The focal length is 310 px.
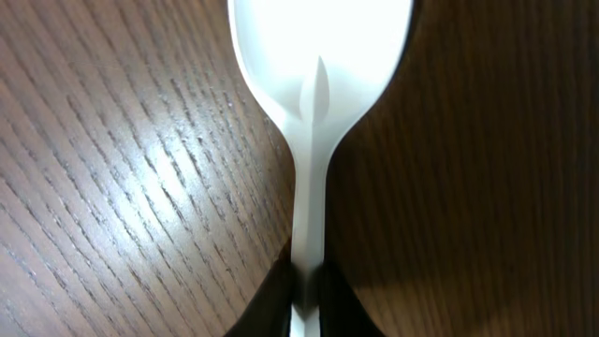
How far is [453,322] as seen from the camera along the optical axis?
0.340ft

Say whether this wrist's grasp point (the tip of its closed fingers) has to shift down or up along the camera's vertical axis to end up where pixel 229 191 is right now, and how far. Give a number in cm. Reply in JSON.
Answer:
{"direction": "up", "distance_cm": 2.7}

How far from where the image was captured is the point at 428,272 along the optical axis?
0.318 feet

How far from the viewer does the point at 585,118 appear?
0.081 meters

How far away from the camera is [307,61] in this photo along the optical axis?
0.075 m

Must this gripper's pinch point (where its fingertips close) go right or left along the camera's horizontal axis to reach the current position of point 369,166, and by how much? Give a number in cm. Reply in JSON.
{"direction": "right", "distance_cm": 2.0}

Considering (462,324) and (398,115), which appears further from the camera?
(462,324)

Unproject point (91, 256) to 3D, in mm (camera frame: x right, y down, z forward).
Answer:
(-66, 27, 95)

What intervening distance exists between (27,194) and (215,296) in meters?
0.063

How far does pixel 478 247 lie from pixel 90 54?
0.122 meters

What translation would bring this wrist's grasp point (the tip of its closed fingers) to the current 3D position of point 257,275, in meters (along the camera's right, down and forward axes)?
(-0.013, 0.001, 0.002)

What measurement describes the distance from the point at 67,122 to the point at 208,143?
0.124ft

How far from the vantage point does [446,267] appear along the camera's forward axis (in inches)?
3.79

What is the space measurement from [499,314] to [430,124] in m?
0.073

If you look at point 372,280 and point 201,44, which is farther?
point 372,280

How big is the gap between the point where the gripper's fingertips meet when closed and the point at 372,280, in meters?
0.024

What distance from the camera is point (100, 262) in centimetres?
9.6

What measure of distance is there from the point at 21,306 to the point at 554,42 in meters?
0.177

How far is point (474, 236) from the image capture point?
0.304 ft

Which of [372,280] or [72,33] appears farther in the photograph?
[372,280]

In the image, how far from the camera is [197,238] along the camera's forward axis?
0.093m

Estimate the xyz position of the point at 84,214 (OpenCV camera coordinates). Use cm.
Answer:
(-6.5, 1.4, 9.0)

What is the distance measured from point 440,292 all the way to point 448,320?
13 mm

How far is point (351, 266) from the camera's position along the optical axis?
0.314 ft

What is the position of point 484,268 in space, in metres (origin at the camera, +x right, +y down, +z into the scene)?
(0.058, 0.032, 0.096)
